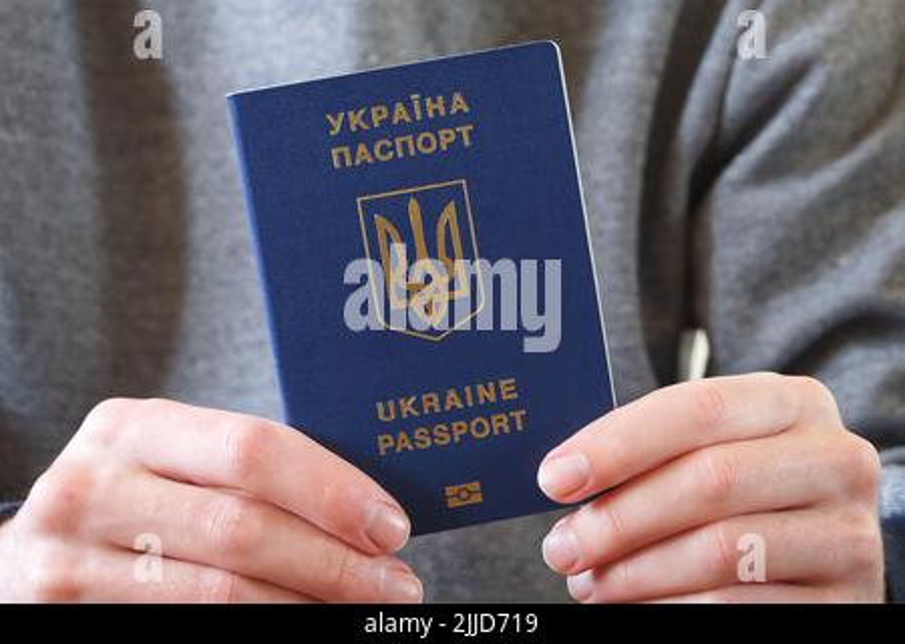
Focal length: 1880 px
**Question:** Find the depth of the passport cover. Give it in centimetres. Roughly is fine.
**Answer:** 50

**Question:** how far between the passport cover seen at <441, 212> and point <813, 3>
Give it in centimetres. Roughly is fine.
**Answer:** 20

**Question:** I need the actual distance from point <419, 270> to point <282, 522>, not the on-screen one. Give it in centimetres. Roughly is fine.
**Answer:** 8

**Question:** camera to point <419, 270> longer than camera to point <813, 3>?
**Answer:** no

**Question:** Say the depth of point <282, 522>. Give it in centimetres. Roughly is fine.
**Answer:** 50

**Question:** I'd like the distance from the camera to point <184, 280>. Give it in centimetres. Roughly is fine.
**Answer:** 66

